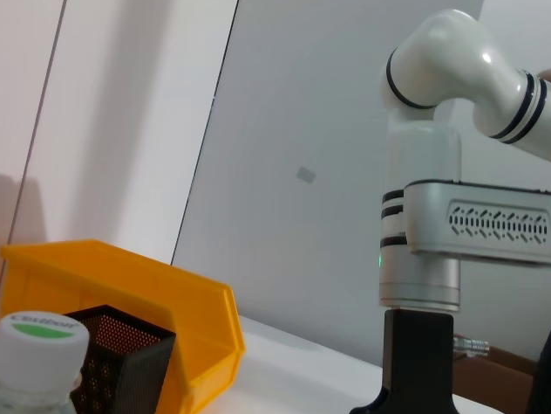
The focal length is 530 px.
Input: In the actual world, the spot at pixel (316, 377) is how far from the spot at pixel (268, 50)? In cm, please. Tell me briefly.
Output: About 55.7 cm, straight-line.
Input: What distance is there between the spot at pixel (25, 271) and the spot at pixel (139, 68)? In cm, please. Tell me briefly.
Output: 34.4 cm or so.
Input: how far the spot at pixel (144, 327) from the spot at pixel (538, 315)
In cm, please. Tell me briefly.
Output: I'd say 267.8 cm.
